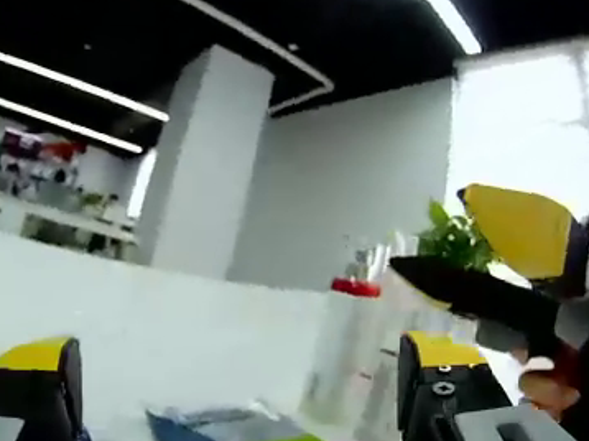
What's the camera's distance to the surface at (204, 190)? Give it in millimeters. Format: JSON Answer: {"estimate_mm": 2783}
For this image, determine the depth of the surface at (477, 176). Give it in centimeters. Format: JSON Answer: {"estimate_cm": 228}
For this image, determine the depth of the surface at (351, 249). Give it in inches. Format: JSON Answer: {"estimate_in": 12}
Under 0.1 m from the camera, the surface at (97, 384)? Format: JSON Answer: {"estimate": false}
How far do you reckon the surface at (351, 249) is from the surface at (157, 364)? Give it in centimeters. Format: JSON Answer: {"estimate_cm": 22}
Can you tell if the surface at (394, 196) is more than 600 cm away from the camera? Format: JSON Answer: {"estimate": false}
